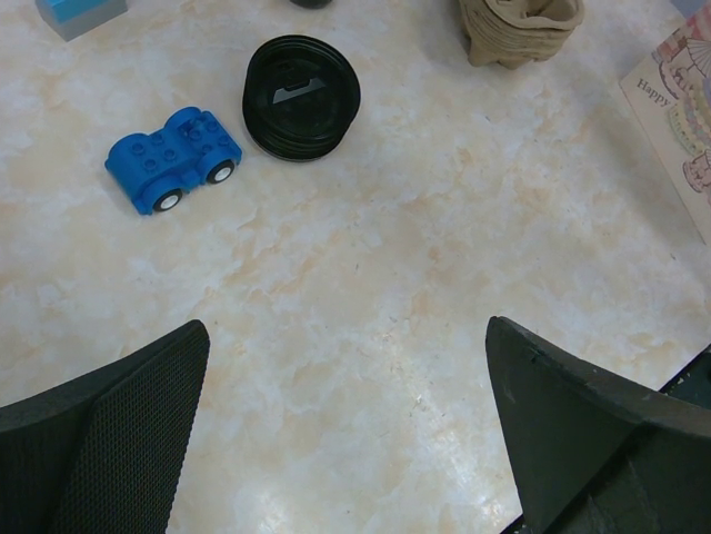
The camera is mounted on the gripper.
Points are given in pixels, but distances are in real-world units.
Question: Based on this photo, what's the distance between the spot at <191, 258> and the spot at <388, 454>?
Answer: ~21.2 cm.

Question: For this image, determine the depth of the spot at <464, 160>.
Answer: ~46.9 cm.

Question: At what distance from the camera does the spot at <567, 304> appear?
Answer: ~44.3 cm.

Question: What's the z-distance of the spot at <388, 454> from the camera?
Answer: ~36.0 cm.

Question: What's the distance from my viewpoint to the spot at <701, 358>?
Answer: ~45.9 cm.

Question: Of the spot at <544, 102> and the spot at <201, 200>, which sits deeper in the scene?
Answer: The spot at <544, 102>.

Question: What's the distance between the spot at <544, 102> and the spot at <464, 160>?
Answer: ~13.5 cm.

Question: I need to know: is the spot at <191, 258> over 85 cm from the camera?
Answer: No.

